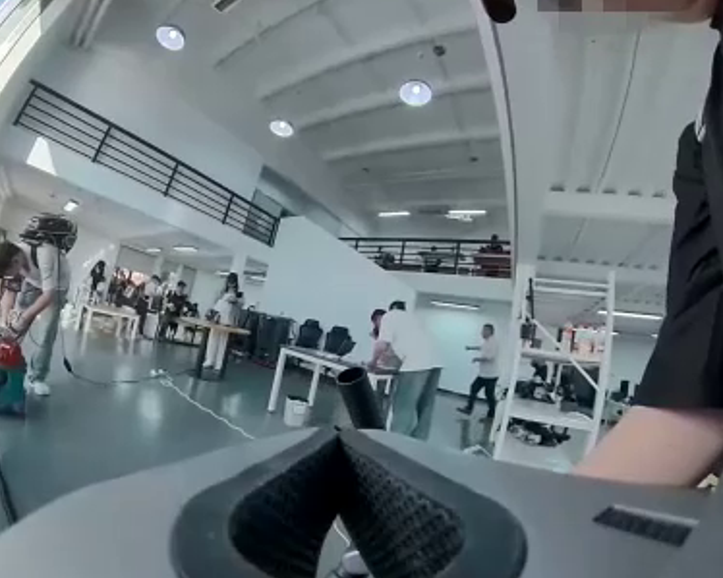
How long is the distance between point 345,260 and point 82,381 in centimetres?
515.9

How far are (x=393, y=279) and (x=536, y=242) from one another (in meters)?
3.123

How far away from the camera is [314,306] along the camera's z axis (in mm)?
6399

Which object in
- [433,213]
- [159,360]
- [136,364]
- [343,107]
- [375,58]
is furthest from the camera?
[433,213]

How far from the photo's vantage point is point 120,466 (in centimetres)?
119.7

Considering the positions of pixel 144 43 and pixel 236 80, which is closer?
pixel 144 43

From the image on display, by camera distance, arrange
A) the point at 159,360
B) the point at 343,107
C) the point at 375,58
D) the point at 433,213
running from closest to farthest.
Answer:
1. the point at 159,360
2. the point at 375,58
3. the point at 343,107
4. the point at 433,213

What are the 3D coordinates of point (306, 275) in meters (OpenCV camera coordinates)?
(-1.277, -0.317, 6.682)

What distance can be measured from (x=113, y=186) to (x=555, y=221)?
22.288 feet

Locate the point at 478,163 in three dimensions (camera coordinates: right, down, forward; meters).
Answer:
(3.275, -3.470, 7.529)

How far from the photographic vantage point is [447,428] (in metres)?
3.807

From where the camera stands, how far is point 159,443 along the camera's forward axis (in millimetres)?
1616

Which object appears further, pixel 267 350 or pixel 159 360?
pixel 267 350

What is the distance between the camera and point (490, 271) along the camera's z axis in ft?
21.925

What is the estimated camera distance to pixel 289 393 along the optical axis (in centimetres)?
400.9

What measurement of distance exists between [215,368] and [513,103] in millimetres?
4854

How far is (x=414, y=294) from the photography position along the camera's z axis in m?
5.683

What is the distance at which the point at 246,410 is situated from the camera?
287.2 centimetres

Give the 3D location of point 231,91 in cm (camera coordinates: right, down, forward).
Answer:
(-307.5, -479.5, 584.5)

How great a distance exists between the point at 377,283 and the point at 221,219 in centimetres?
405.5

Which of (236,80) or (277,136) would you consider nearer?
(236,80)

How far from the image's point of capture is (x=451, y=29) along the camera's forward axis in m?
4.073

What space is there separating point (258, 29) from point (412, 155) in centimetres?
499.8
